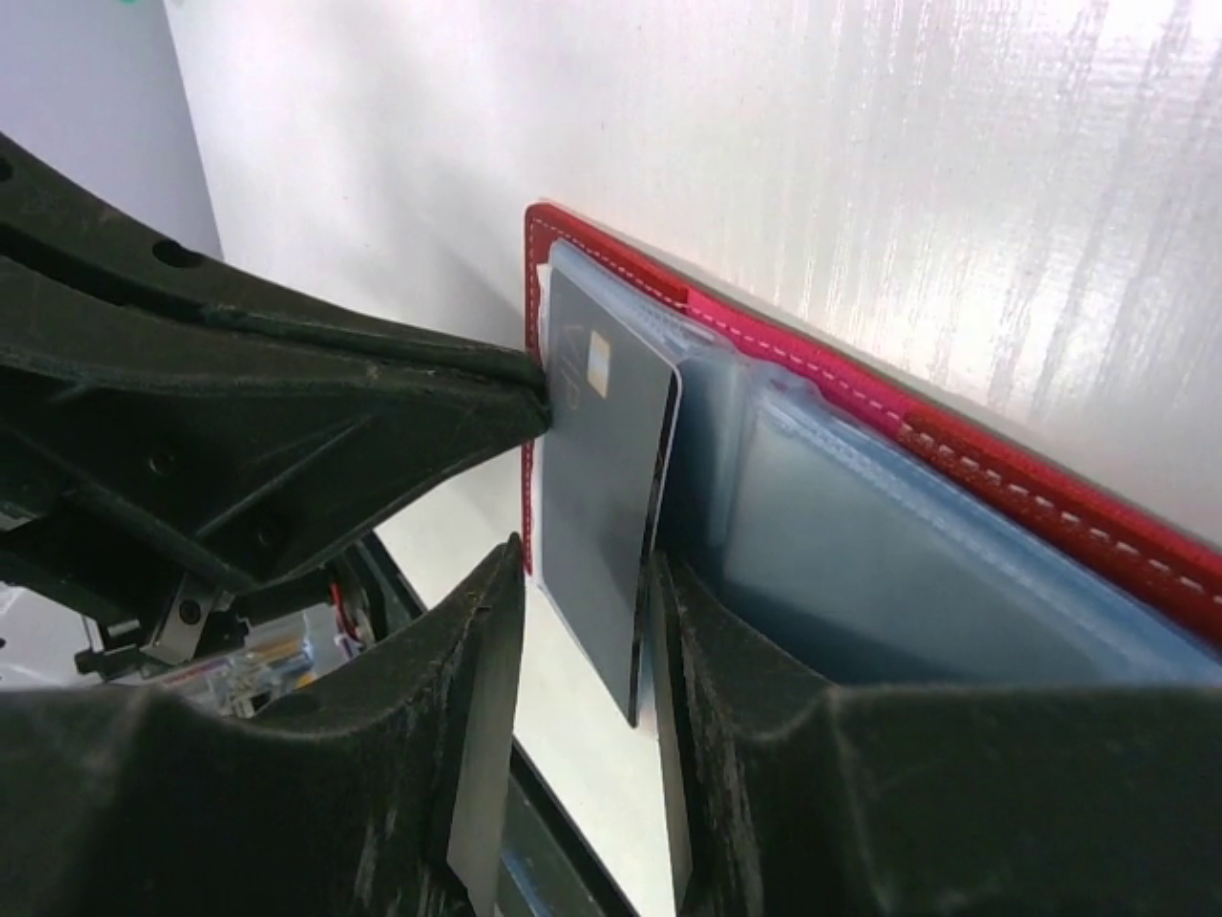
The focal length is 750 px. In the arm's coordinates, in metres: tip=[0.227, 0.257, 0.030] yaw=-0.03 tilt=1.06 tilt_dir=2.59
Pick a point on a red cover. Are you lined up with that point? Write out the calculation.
Red cover: at (1173, 572)
Spot straight below the gripper: (613, 552)
Gap right in the image ~ 0.089 m
Gap up in the image ~ 0.039 m (measured in the arm's xy plane; from this camera angle, the point appears below the landing spot)
Image right, in the arm's axes = (cos(yaw), sin(yaw)) = (cos(-0.03), sin(-0.03)) = (1.000, -0.030)
Image up, in the arm's axes = (-sin(yaw), cos(yaw)) = (0.030, 1.000)
Move = gap right * image right + gap up * image up = 0.089 * (1.000, -0.030) + 0.039 * (0.030, 1.000) = (0.090, 0.036) m
New position = tip + move = (0.227, 0.257) + (0.090, 0.036) = (0.317, 0.293) m
Distance to move = sqrt(0.090**2 + 0.036**2) = 0.097 m
Lined up (within 0.02 m)? 0.097 >= 0.02, so no
